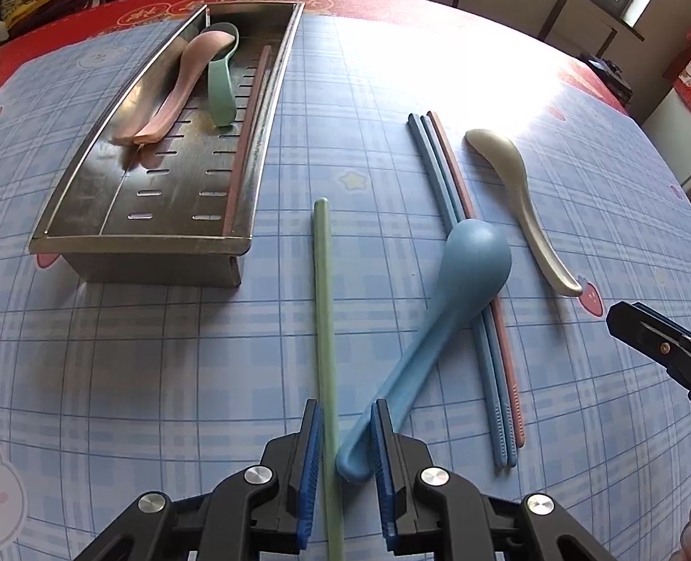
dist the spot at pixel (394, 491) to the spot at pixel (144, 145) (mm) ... 223
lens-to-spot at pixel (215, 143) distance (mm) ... 190
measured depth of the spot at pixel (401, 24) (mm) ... 351
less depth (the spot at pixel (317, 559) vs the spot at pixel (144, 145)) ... spot at pixel (317, 559)
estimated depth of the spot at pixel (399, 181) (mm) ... 199
